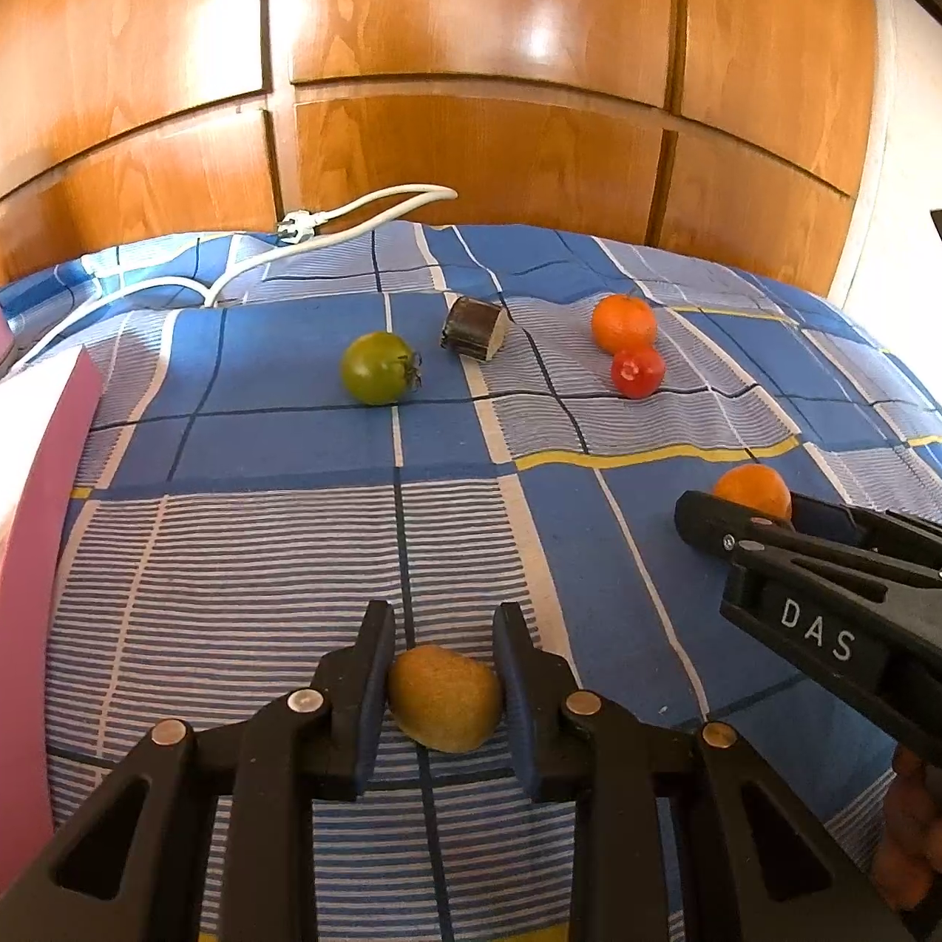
**Which of the brown kiwi or the green tomato at <377, 367> survives longer if the picture is cropped downward from its top?**
the brown kiwi

**Suppose something hits the mandarin at <623, 323> on the side next to the brown kiwi. Does the mandarin at <623, 323> move right or left in the image?**
right

**Were both items moved onto the same ray from the camera without changing their distances, which would be the occluded one, the brown kiwi or the green tomato at <377, 367>?**
the green tomato

**Is it true or false that the green tomato at <377, 367> lies on the side of the red tomato at <638, 371> opposite the left?**
false

**In a mirrored copy of the camera image, which side of the green tomato at <377, 367> would the red tomato at <638, 371> appear on: left or right?**
left

**Which side of the image has the mandarin at <623, 323> in it, right or left?**
right

